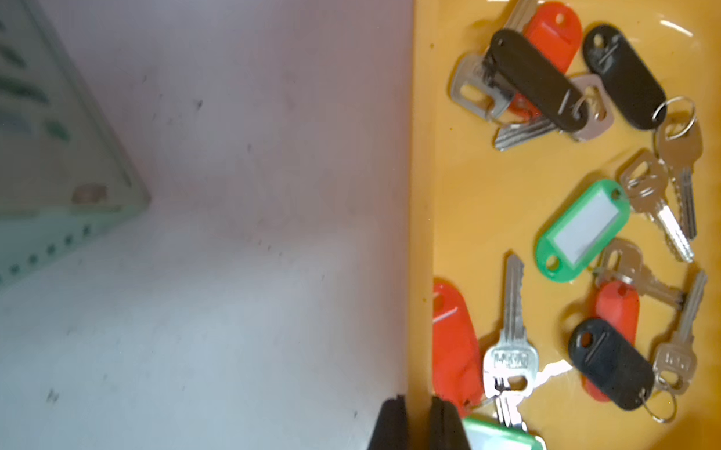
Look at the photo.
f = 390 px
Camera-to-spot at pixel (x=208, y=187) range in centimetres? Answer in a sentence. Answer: The spot at pixel (x=208, y=187) lies at roughly 16.0 centimeters from the camera.
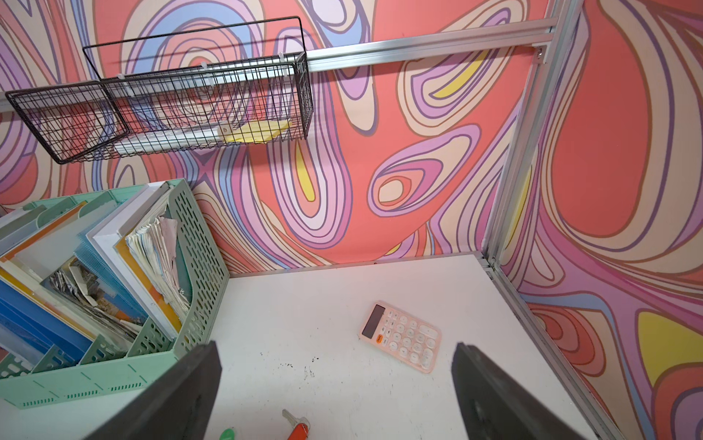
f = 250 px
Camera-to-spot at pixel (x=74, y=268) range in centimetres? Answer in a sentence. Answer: The spot at pixel (x=74, y=268) lies at roughly 40.6 centimeters from the camera.
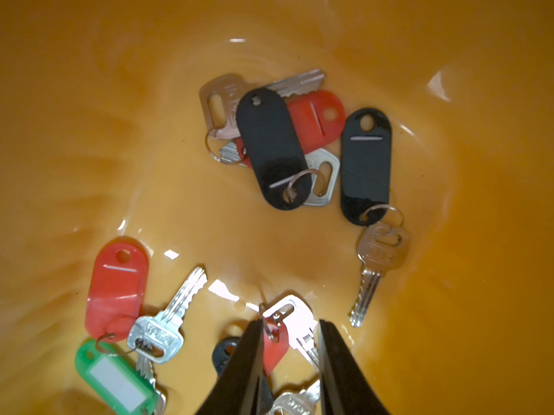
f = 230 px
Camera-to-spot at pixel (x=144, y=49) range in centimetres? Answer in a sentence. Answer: The spot at pixel (x=144, y=49) lies at roughly 8.5 centimeters from the camera.
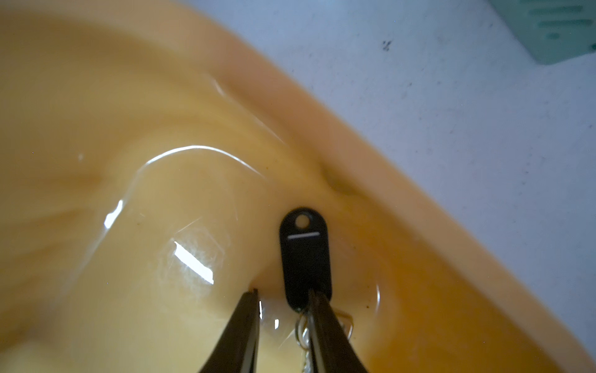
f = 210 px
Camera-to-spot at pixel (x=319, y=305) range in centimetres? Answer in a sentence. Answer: The spot at pixel (x=319, y=305) lies at roughly 8.4 centimeters from the camera.
